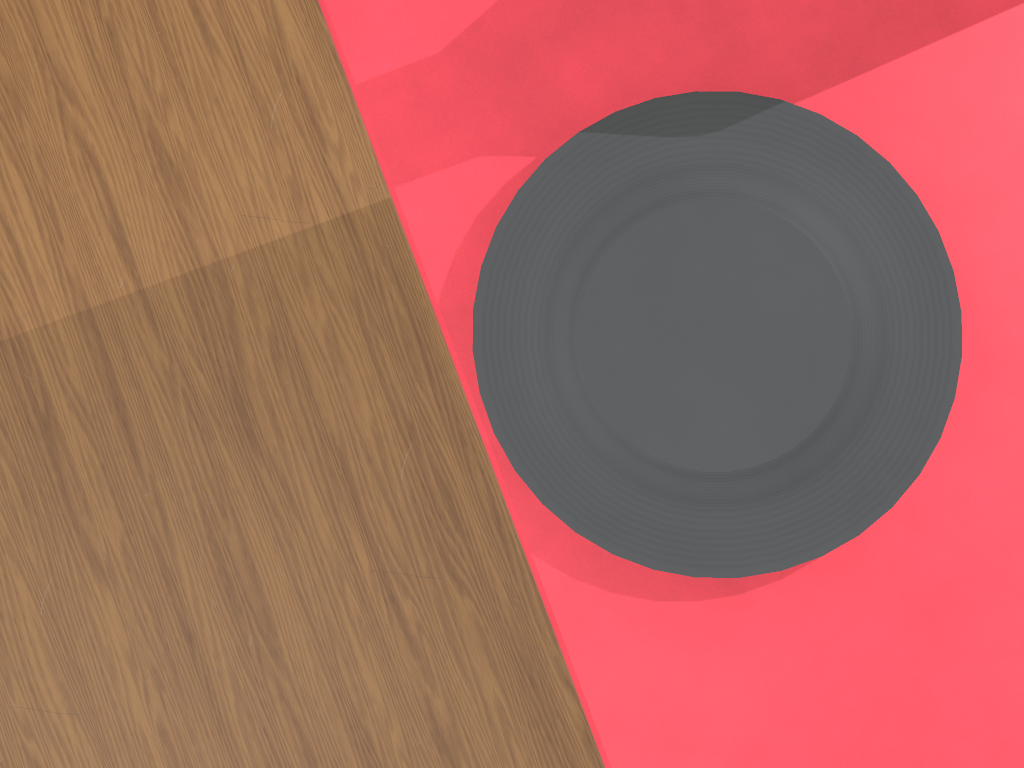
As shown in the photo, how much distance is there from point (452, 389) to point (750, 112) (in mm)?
849

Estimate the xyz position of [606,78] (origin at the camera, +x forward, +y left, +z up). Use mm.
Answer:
(764, -36, 117)

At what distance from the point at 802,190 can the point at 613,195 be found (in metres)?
0.071

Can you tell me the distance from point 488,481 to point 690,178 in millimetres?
840

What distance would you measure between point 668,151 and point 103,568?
3.048ft

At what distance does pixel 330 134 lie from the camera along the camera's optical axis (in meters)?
1.597

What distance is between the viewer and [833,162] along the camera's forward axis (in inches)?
29.49

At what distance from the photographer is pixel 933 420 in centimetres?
73.9

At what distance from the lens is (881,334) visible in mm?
747

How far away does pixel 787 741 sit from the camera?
0.743m

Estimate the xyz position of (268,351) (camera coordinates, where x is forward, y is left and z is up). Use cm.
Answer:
(158.2, 19.3, 2.6)

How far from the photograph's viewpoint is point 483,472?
5.167 feet

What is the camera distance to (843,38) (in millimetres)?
766

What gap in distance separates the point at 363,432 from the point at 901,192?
0.878m

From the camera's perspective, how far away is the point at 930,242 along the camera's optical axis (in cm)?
74.5

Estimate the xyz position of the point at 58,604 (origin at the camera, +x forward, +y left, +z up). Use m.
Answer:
(1.564, 0.355, -0.173)

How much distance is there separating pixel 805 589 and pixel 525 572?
0.830 m

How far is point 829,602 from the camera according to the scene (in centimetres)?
74.7
